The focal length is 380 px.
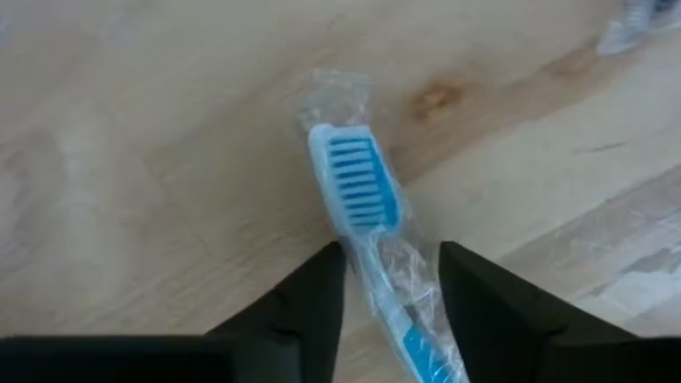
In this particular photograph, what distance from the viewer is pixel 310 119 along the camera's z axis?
0.094 meters

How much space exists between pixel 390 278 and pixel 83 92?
0.089 m

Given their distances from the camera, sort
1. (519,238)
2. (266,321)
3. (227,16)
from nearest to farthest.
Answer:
(266,321), (227,16), (519,238)

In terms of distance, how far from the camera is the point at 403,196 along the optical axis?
10.2 cm

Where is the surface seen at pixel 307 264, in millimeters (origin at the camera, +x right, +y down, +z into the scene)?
(-8, 17, 89)

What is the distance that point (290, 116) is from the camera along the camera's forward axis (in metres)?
0.094

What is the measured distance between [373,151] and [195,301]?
6.7 centimetres

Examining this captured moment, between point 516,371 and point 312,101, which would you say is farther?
point 312,101

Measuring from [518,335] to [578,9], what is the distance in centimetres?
7.8

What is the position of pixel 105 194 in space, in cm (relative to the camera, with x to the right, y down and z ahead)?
(-6.0, 0.1, 9.8)

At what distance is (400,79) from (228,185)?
0.051 meters

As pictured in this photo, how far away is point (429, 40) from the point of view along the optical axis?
8.9cm

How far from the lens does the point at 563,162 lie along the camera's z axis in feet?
0.330

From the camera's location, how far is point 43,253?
0.339 feet

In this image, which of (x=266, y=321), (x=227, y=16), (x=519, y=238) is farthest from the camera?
(x=519, y=238)

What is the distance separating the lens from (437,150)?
98 millimetres

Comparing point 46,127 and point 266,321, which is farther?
point 46,127

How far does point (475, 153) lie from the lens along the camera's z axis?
0.324 ft

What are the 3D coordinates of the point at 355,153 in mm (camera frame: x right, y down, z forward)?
(4, -9, 93)

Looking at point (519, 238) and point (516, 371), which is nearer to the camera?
point (516, 371)

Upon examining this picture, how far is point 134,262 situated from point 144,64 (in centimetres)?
5.3

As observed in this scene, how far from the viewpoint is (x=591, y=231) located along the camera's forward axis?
0.108m
